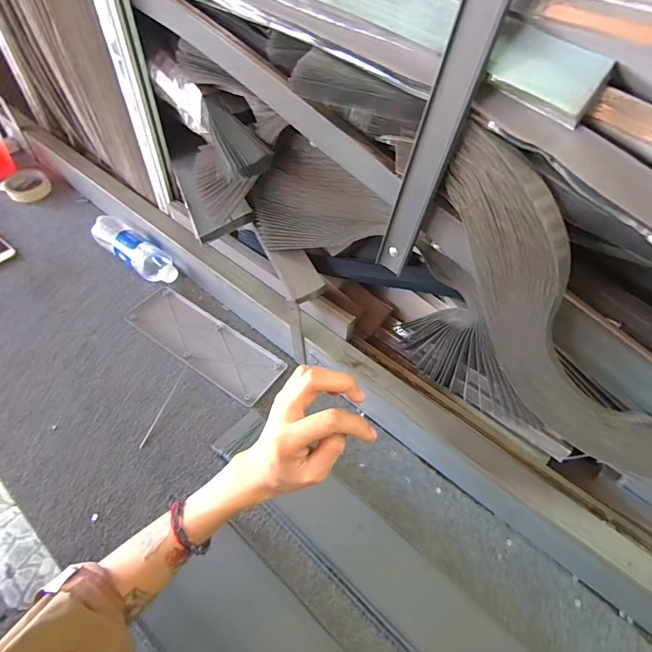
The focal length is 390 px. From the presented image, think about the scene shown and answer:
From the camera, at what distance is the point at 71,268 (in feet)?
2.58

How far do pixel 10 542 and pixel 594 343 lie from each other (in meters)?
1.98

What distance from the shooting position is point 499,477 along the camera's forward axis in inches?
20.01

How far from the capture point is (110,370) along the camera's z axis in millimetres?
637

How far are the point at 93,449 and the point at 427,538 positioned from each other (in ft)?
1.58

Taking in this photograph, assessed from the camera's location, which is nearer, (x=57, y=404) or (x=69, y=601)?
(x=69, y=601)

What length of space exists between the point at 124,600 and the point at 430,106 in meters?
0.48

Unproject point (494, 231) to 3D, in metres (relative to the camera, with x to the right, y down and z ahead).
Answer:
(0.143, -0.080, 0.344)

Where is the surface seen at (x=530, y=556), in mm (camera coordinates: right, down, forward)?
(264, 299, 511)

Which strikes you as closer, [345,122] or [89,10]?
[345,122]

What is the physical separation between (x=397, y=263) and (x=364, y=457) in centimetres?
29.5

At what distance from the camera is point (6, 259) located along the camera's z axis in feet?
2.58

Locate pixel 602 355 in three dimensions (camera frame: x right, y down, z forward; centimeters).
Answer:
(24.8, 2.7, 36.2)

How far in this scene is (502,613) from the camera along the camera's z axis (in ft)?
1.52

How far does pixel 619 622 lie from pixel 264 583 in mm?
427

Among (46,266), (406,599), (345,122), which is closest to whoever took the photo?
(345,122)

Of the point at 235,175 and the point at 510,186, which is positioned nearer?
the point at 510,186

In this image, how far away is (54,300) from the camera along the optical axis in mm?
736

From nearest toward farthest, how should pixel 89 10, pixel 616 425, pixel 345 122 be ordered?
pixel 616 425
pixel 345 122
pixel 89 10

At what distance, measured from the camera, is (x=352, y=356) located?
1.908 feet

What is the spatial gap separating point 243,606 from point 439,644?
0.23m

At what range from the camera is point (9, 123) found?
3.218ft

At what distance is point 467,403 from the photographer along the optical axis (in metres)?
0.56
